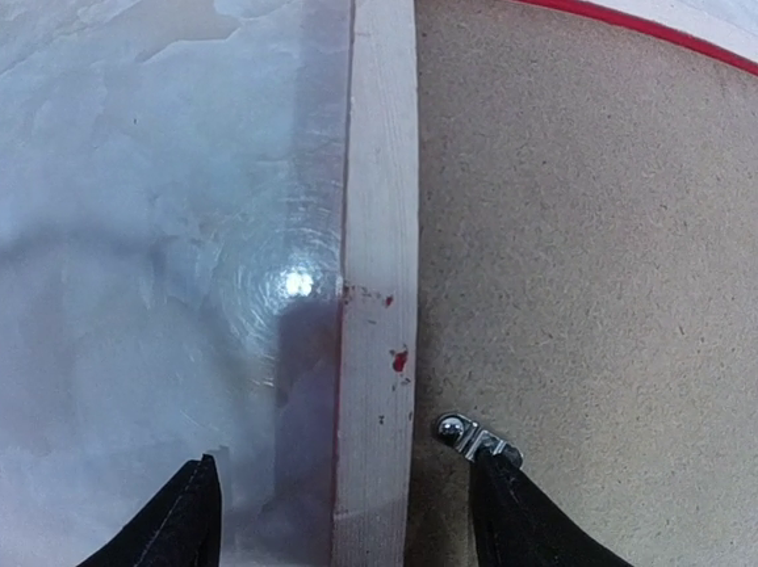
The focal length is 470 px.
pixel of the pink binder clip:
Not in this picture.
left or right from the jaws to the small metal clip at x=476, y=437:
Right.
